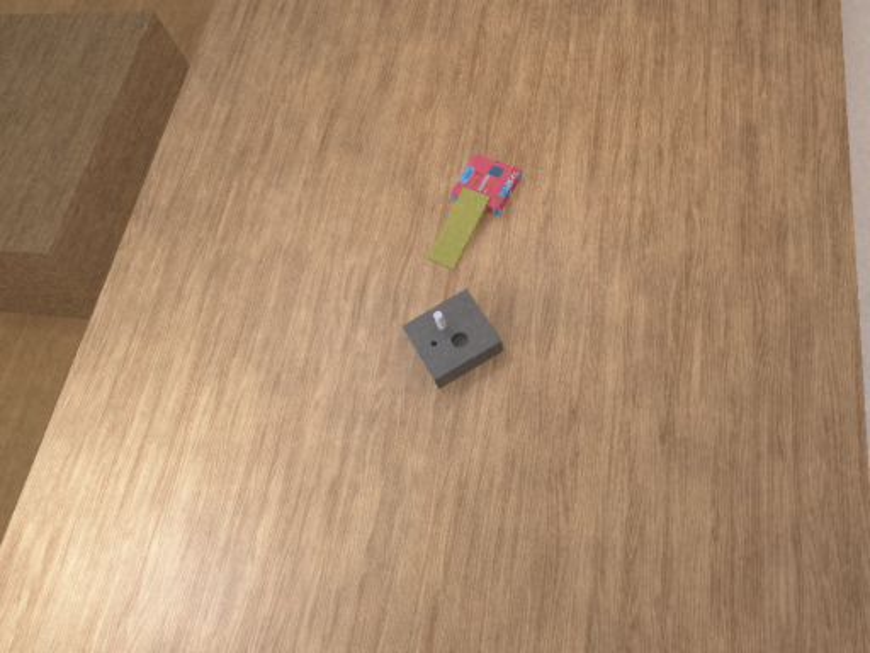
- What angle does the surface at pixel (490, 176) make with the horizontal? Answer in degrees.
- 0°
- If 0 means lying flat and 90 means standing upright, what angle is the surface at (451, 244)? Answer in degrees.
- 10°
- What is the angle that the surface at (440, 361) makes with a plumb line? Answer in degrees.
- 90°
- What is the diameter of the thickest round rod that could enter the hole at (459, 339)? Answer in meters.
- 0.022 meters
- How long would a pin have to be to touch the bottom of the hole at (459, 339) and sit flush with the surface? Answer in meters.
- 0.012 meters
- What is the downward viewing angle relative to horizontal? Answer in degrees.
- 63°
